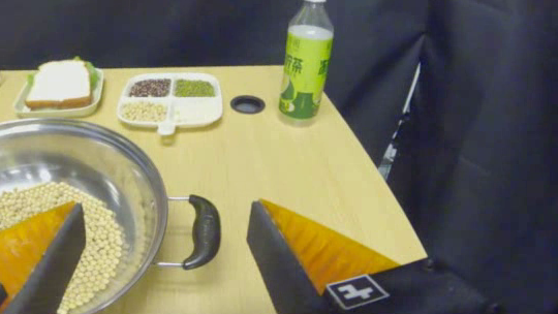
| farther item, the pot at [24, 197] vs the snack tray at [172, 99] | The snack tray |
| Euclidean distance the sandwich plate at [60, 87] to the surface at [329, 89] | 65.3 cm |
| est. distance the bottle at [307, 58] to the pot at [24, 197] | 38.6 cm |
| camera depth of the surface at [242, 59] | 76.9 cm |
| estimated depth of the surface at [38, 281] | 7.6 cm |
| range to the bottle at [307, 58] | 41.4 cm |
| the sandwich plate at [60, 87] observed depth | 42.5 cm |
